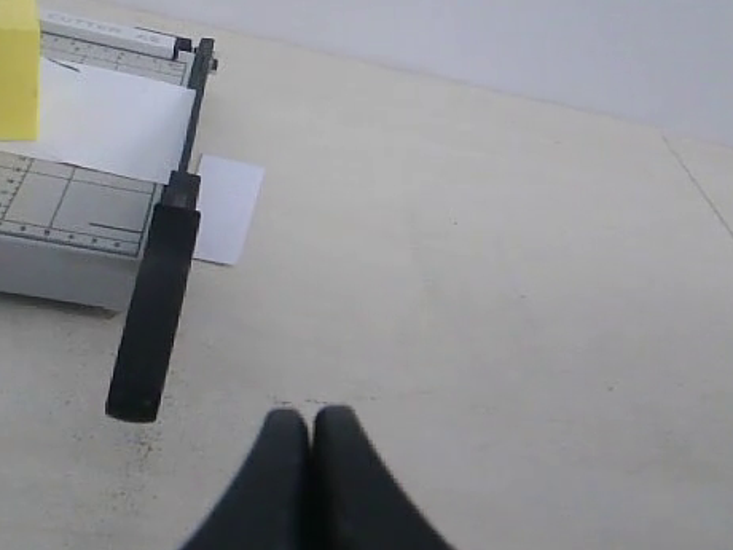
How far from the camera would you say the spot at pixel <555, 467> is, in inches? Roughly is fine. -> 15 inches.
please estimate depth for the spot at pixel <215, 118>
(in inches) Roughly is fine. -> 21 inches.
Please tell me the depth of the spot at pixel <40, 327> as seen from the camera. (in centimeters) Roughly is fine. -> 35 centimeters.
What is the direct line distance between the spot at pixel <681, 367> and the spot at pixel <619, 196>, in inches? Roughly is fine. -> 7 inches.
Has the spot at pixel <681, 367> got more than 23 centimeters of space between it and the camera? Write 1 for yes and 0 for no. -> 1
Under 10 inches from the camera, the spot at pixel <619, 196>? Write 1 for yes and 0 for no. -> 0
